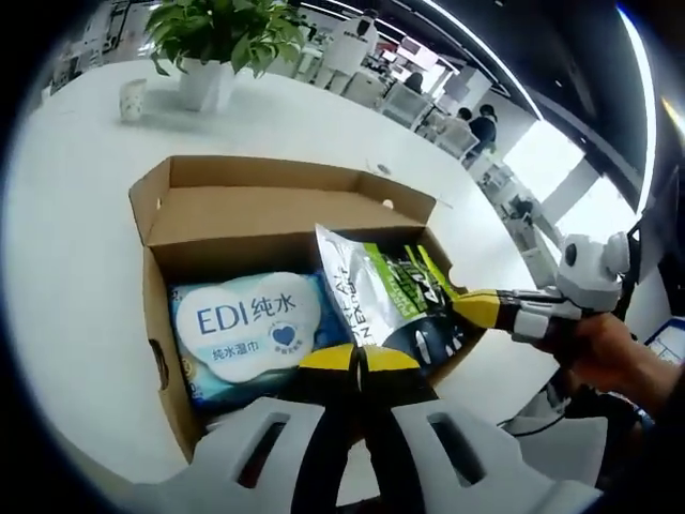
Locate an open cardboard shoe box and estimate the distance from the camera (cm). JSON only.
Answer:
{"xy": [268, 177], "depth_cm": 27.9}

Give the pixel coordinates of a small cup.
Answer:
[131, 99]

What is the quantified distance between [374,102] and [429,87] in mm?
2389

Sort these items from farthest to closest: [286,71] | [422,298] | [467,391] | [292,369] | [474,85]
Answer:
1. [474,85]
2. [286,71]
3. [467,391]
4. [422,298]
5. [292,369]

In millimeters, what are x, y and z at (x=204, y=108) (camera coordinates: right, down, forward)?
(-323, -308, 347)

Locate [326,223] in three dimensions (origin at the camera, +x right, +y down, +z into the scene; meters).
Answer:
(-0.023, -0.024, 0.204)

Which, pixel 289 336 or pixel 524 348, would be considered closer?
pixel 289 336

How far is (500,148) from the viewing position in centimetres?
439.6

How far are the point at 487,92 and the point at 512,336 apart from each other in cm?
754.9

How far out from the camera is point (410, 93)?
2.310 m

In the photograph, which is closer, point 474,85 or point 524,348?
point 524,348

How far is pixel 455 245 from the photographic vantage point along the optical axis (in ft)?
1.581

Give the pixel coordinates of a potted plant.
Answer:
(213,43)

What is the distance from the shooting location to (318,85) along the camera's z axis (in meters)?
2.195

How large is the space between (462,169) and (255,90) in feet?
3.426

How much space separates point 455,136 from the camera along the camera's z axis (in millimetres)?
2671

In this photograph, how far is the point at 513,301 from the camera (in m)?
0.171

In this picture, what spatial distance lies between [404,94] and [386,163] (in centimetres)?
253.3

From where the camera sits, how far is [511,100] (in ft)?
13.434

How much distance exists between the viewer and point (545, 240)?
1.715 meters
